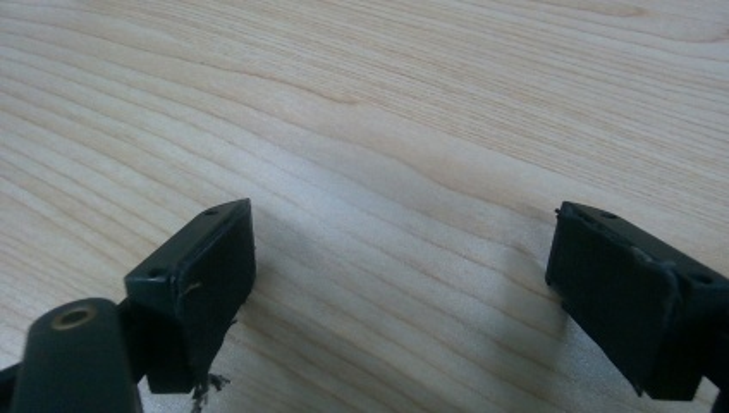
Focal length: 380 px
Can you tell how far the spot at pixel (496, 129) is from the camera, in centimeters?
12.6 cm

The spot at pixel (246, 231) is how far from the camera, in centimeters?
8.8 cm

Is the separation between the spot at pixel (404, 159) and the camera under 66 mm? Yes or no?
no

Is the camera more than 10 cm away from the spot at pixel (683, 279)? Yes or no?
no

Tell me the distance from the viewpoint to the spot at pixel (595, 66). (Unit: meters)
0.139 m

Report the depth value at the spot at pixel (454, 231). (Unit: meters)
0.113 m

